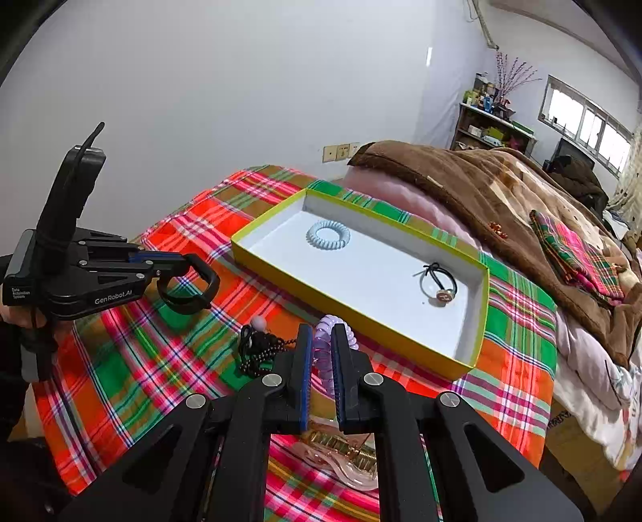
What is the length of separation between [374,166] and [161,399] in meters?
0.56

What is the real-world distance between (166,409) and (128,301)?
9.9 cm

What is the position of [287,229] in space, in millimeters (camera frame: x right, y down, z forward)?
(-44, -53, 330)

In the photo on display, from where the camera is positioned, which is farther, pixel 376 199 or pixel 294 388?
pixel 376 199

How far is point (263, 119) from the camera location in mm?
869

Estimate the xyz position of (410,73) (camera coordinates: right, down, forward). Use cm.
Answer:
(57.0, -122.0, 110.4)

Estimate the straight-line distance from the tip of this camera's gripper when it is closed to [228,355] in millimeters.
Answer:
118

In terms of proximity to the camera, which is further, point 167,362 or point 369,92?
point 369,92

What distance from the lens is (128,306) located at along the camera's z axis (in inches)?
8.79

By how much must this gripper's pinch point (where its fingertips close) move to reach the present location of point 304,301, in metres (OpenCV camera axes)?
(-0.016, -0.003, 0.120)

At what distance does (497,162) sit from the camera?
27.39 inches

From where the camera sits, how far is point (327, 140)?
3.725 ft

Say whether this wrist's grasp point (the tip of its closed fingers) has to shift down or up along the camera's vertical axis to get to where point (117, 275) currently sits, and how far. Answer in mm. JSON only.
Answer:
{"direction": "up", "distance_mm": 32}

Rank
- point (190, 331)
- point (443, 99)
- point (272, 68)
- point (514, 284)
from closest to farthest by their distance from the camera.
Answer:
point (190, 331), point (514, 284), point (272, 68), point (443, 99)

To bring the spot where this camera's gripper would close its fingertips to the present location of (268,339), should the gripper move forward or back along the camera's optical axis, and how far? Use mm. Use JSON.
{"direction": "forward", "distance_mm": 77}

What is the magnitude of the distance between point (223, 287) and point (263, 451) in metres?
0.23

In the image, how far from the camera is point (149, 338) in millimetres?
202

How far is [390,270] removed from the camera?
0.942 ft

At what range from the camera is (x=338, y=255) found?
29.8 cm

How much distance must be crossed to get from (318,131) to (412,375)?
1.16 meters

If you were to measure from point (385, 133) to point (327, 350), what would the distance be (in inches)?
61.21

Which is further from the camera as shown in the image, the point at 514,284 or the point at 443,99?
the point at 443,99

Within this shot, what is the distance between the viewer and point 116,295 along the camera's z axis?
0.411 feet

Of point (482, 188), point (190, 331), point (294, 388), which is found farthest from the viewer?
point (482, 188)

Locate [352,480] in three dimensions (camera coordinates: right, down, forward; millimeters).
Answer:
(20, 126, 106)

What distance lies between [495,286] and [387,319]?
0.18m

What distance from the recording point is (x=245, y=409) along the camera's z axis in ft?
0.21
